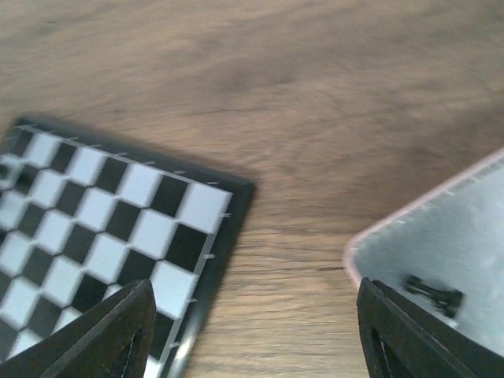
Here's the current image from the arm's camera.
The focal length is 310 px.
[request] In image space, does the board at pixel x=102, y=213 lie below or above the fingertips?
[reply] above
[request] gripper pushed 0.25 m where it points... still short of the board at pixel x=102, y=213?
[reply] nope
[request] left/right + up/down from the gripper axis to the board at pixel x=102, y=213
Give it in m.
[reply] 0.128 to the left / 0.056 down
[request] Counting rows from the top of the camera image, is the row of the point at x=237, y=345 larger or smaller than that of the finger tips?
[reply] larger
